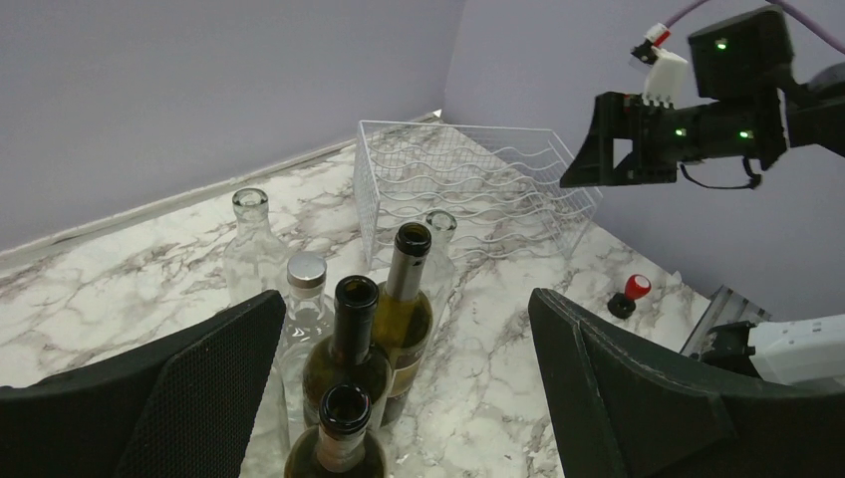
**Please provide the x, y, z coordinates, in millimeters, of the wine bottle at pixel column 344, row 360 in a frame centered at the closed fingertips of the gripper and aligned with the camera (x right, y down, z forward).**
(-55, 69, 175)

